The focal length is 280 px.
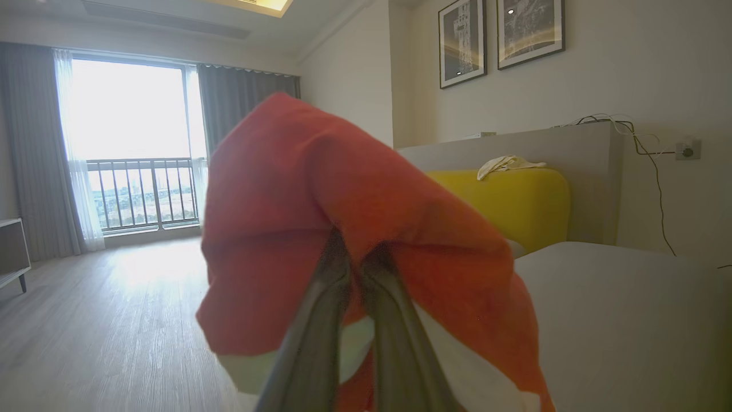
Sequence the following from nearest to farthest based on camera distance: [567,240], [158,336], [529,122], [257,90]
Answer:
[158,336], [567,240], [529,122], [257,90]

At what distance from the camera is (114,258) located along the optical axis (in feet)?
8.014

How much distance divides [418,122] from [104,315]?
8.465 ft

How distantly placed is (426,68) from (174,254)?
2788 mm

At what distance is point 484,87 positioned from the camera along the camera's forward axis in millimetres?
2072

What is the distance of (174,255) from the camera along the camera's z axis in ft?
8.072

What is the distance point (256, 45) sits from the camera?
3.328 metres

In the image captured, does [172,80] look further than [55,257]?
Yes

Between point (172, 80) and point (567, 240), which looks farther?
point (172, 80)

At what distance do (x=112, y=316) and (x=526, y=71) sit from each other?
282.6 centimetres

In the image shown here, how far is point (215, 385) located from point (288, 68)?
3573mm

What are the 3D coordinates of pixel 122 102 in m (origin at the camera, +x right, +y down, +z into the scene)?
(-2.469, -0.983, 2.792)

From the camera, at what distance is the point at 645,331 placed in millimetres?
498

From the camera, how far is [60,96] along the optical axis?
2.371 meters

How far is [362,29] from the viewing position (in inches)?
103.03

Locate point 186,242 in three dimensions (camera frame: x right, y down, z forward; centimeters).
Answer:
(-184.7, 46.3, 290.9)

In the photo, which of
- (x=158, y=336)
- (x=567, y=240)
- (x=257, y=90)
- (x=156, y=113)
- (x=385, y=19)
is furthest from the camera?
(x=257, y=90)

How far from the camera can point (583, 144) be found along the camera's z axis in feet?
4.504

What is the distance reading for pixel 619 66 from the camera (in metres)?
1.444

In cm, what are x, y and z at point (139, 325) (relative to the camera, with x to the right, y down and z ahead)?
(-107.7, 61.3, 131.4)

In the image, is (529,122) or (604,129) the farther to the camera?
(529,122)

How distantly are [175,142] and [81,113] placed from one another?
83.3 cm

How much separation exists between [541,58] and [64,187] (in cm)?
399.6
